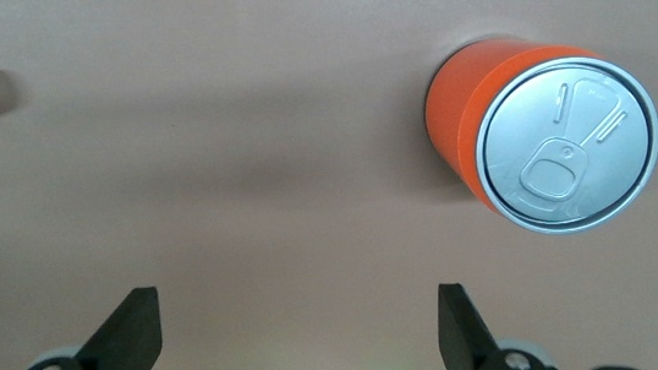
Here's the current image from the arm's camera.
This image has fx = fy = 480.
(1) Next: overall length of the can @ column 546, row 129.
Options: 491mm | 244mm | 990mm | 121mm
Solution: 244mm
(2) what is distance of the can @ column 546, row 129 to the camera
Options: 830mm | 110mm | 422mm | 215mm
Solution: 422mm
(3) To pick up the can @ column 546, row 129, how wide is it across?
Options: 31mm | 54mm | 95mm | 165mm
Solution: 165mm
